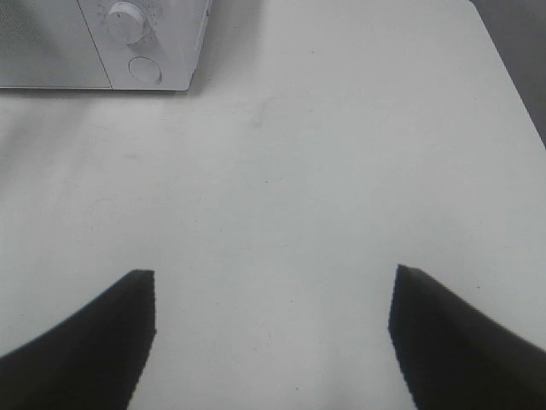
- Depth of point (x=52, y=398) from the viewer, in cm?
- Approximately 6.6 cm.
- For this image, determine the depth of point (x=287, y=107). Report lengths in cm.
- Approximately 51.9 cm.
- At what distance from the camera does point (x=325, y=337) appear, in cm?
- Approximately 34.7 cm.
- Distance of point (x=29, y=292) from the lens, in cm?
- Approximately 37.5 cm.
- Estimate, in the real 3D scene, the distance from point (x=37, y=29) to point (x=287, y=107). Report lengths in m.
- Approximately 0.283 m.
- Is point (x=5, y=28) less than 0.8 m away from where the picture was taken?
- Yes.
